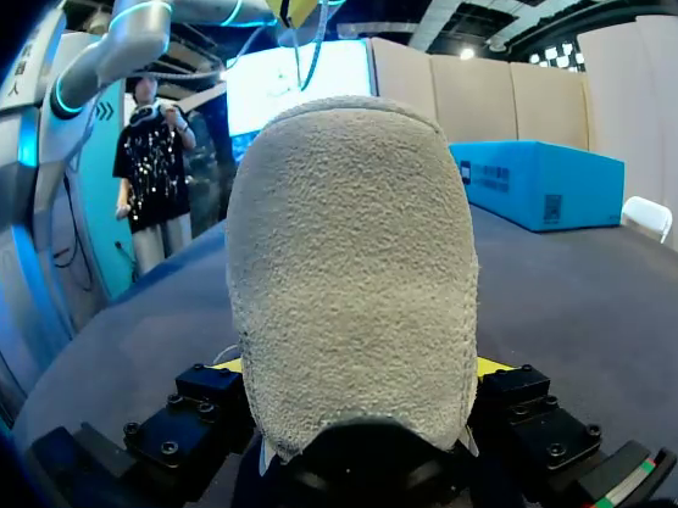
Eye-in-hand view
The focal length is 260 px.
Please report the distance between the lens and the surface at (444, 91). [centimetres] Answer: about 182.7 cm
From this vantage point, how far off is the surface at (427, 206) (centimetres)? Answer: about 6.2 cm
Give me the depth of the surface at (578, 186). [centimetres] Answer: about 27.4 cm
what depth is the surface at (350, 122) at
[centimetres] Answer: about 6.1 cm
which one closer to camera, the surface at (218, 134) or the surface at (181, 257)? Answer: the surface at (181, 257)
